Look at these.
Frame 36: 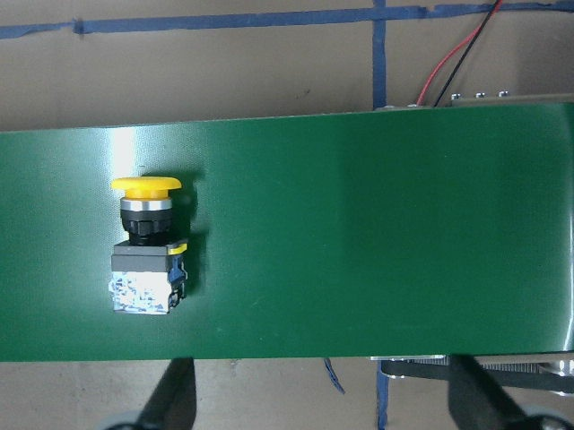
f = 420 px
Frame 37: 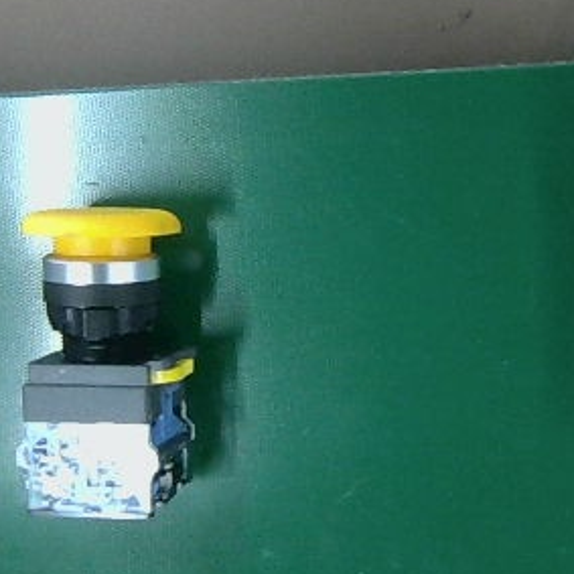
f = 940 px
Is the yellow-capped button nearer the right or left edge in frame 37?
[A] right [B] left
[B] left
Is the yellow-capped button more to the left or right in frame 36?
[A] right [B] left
[B] left
